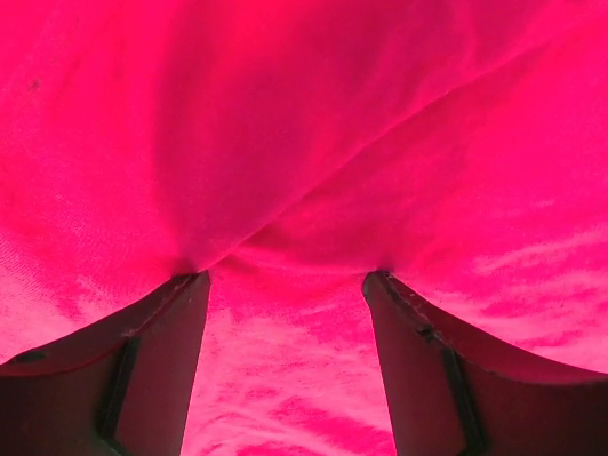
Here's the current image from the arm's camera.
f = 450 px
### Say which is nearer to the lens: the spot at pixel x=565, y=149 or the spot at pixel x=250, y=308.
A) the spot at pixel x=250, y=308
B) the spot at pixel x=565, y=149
B) the spot at pixel x=565, y=149

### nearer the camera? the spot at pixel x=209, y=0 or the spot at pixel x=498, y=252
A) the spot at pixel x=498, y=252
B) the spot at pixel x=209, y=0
B) the spot at pixel x=209, y=0

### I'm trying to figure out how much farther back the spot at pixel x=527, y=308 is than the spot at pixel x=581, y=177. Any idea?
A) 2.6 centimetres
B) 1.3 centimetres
A) 2.6 centimetres

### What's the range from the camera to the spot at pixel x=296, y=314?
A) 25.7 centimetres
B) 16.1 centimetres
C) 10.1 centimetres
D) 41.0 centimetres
B) 16.1 centimetres

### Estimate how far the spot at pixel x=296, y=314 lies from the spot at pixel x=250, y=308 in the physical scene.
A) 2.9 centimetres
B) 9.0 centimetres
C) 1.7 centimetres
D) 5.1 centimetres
C) 1.7 centimetres

